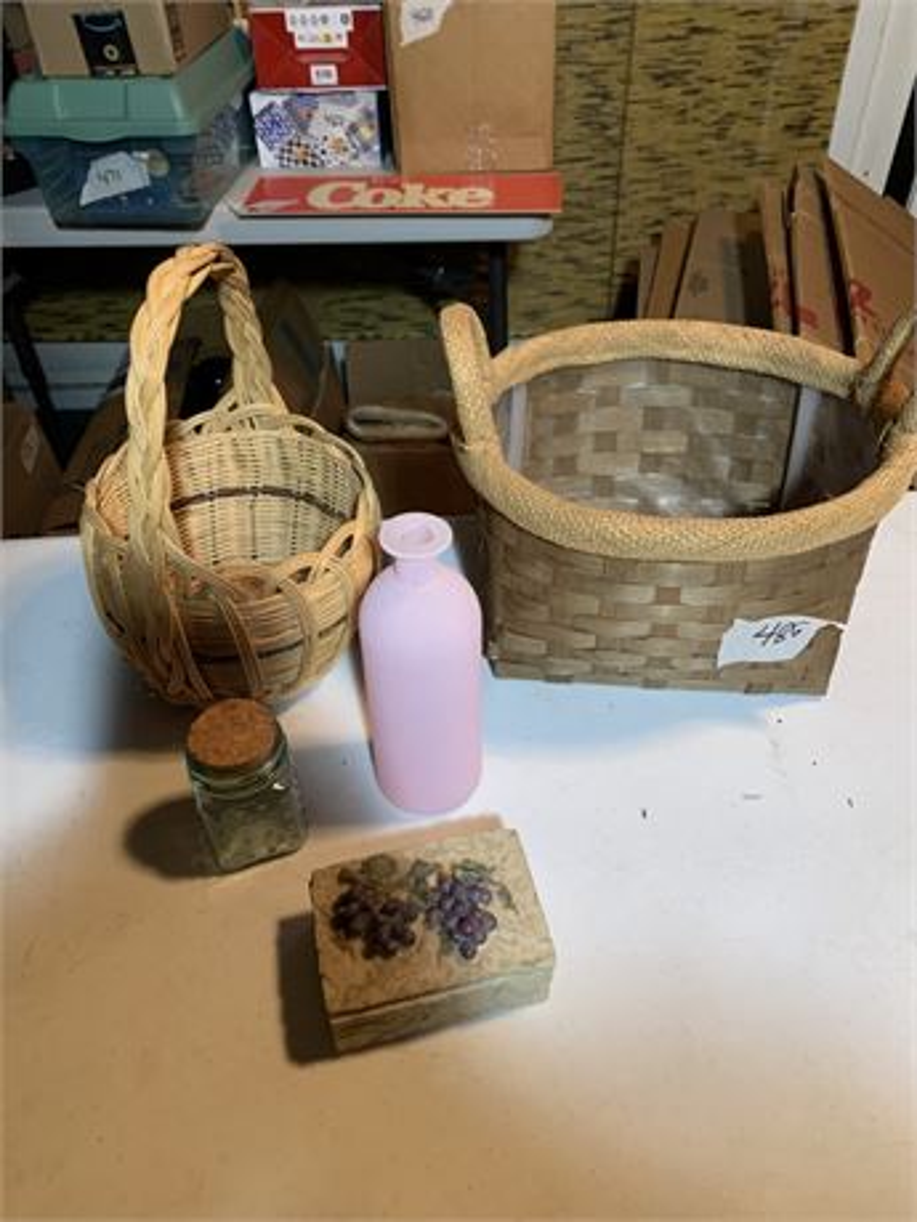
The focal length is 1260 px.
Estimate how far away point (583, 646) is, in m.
0.96
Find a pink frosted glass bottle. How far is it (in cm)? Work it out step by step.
Location: (423, 670)
Edges: (413, 514), (431, 814)
Apparent size = sqrt((431 - 413)^2 + (814 - 514)^2) = 301 px
Physical size: about 20.4 cm
Depth = focal length * physical size / apparent size = 1260 * 20.4 / 301 = 85.4 cm
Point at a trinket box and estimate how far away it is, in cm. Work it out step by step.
Location: (429, 939)
Edges: (322, 973), (538, 899)
Apparent size = sqrt((538 - 322)^2 + (973 - 899)^2) = 228 px
Physical size: about 14.4 cm
Depth = focal length * physical size / apparent size = 1260 * 14.4 / 228 = 79.6 cm
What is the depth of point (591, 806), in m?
0.93
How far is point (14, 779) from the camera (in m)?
0.96
